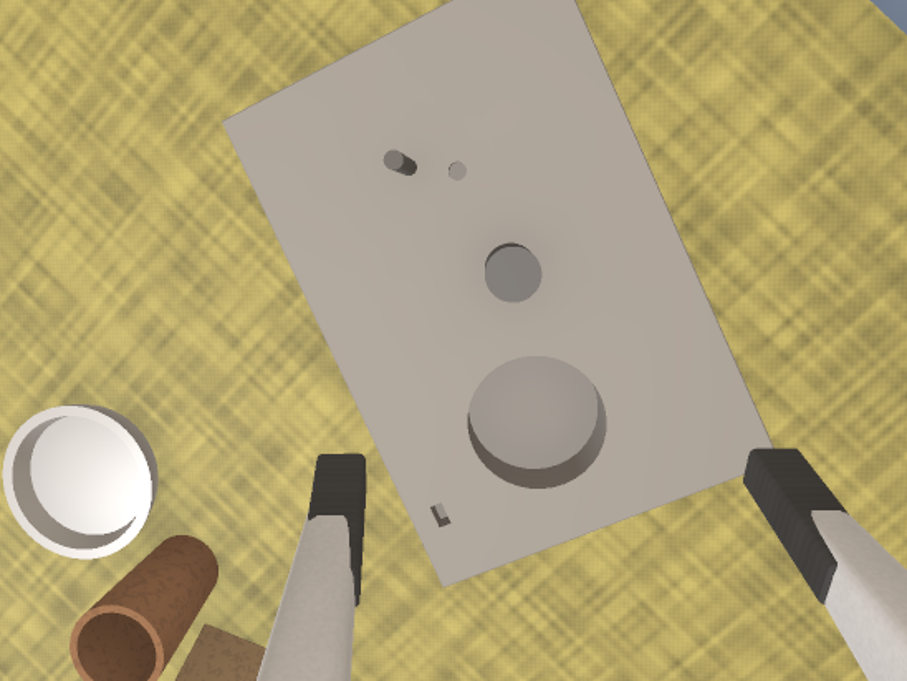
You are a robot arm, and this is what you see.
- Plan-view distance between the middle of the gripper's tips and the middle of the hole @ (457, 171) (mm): 60
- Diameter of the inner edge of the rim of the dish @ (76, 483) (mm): 59
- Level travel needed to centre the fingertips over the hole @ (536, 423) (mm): 25
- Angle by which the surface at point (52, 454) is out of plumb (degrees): 90
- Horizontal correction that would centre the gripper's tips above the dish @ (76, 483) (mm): 196
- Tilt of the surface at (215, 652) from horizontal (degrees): 67
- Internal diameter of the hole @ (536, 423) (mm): 44
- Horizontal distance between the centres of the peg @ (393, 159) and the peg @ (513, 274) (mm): 46
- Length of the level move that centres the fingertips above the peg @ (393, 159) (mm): 68
